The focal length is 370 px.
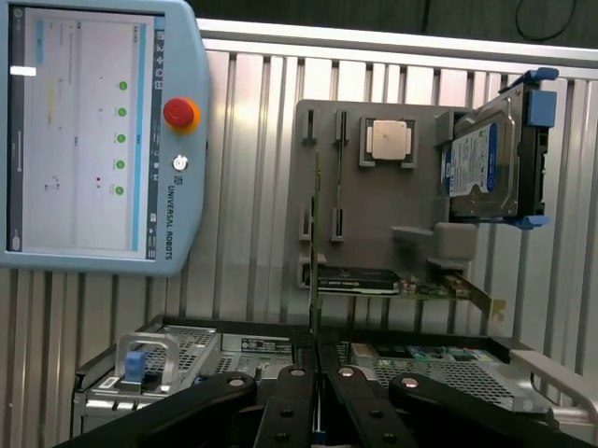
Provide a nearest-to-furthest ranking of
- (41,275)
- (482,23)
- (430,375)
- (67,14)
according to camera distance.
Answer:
(430,375), (67,14), (41,275), (482,23)

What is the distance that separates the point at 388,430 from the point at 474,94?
44.7 cm

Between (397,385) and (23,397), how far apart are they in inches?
20.06

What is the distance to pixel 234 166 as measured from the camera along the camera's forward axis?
42.4 cm

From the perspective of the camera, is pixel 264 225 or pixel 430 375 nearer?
pixel 430 375

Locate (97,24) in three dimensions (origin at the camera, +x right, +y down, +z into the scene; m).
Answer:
(-0.211, -0.214, 0.382)

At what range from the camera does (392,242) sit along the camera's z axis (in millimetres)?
423

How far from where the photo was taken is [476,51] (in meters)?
0.426

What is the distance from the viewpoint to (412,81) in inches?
16.78

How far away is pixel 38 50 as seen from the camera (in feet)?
1.254

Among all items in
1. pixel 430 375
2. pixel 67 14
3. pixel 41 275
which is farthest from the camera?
pixel 41 275

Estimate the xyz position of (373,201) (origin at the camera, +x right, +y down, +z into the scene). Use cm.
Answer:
(8.6, -3.1, 42.2)

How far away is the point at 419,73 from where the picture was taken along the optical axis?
42.6 centimetres

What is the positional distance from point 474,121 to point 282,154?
20.1 cm

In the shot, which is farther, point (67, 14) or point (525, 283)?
point (525, 283)

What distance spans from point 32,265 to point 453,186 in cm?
45.8

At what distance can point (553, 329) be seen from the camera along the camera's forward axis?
0.433 metres

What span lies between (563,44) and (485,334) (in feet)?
4.497

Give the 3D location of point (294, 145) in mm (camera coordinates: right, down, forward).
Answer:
(-4, -96, 423)

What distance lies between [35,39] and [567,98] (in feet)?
1.966

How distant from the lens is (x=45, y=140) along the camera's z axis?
0.390 meters

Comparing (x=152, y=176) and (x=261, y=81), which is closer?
(x=152, y=176)

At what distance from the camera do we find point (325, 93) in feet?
1.393
